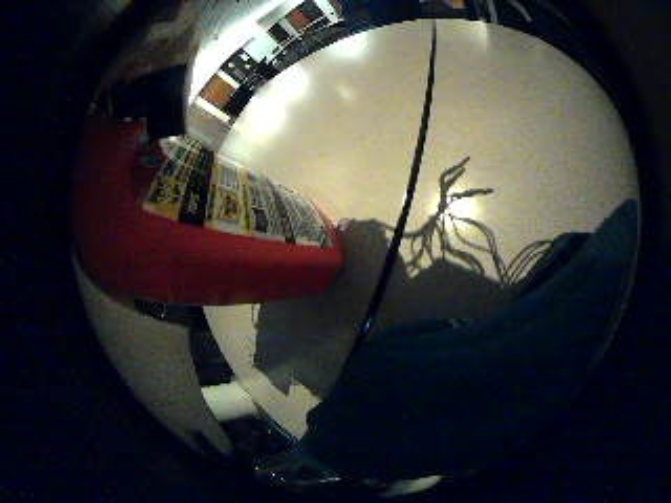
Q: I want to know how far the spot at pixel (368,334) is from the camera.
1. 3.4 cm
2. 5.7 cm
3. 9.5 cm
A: 3
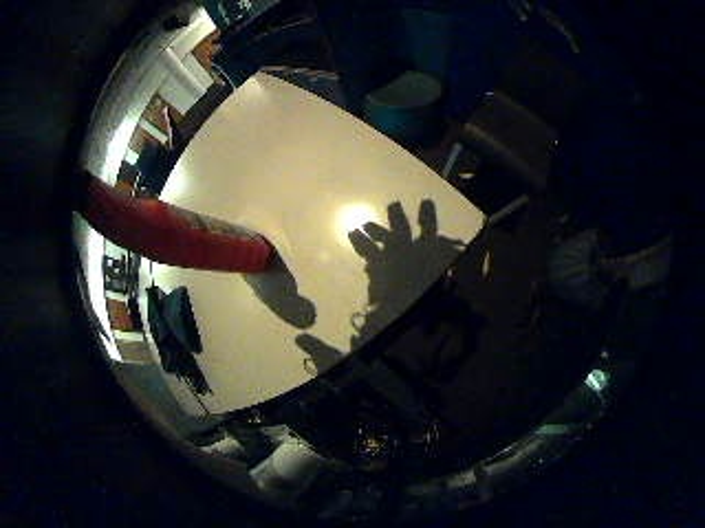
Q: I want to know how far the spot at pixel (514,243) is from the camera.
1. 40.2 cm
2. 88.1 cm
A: 2
